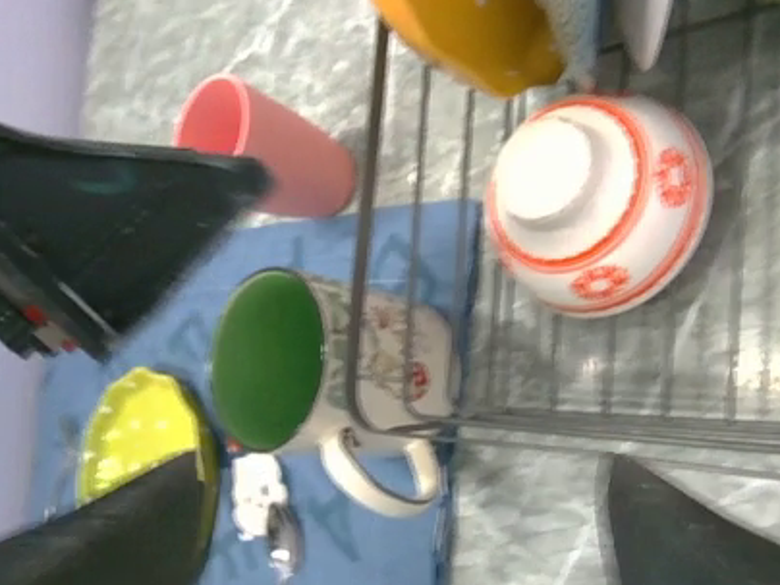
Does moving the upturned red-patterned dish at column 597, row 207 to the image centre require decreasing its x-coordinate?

yes

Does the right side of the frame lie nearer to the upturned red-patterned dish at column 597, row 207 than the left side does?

yes

